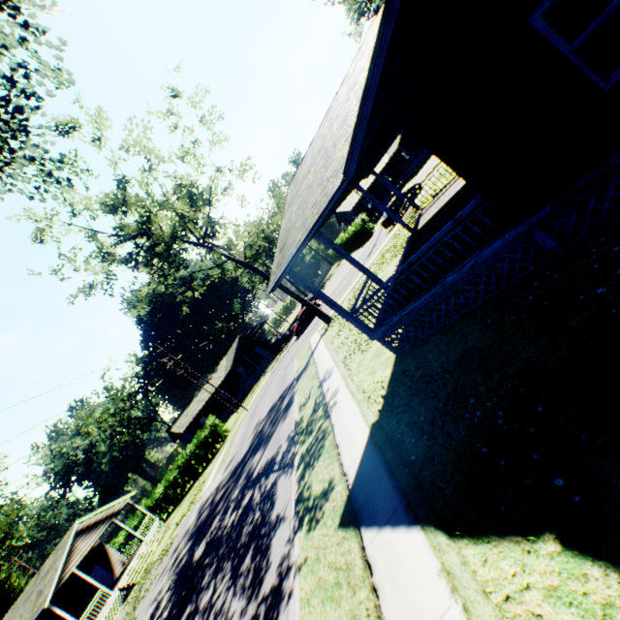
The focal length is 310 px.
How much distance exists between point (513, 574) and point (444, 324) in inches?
228

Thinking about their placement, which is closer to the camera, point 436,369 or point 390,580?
point 390,580

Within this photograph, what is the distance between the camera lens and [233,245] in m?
28.0

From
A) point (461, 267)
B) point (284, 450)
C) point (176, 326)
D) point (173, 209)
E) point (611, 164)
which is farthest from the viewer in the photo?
point (176, 326)

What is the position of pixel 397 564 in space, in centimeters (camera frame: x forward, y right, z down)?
(477, 135, 391)

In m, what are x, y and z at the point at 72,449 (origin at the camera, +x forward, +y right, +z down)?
(71.94, -55.19, 32.48)

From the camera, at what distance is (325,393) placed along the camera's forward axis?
535 inches

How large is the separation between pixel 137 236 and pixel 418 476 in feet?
72.3

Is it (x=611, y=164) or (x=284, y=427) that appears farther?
(x=284, y=427)

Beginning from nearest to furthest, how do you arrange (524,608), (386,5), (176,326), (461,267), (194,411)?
(524,608)
(386,5)
(461,267)
(194,411)
(176,326)

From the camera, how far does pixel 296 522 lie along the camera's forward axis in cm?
829

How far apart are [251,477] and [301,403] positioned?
4346mm

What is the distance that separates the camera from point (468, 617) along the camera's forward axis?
11.5 feet

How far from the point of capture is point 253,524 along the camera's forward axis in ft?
36.7

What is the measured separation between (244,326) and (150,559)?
5077 centimetres

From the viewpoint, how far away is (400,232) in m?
24.2

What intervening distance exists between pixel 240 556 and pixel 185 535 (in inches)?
499

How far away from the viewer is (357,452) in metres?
7.93

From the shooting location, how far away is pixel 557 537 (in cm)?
337

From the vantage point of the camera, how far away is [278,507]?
10.3m

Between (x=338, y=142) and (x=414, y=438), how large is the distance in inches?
285

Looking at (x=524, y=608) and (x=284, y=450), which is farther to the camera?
(x=284, y=450)

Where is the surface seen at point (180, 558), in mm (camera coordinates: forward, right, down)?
(16781, -7001, 13451)
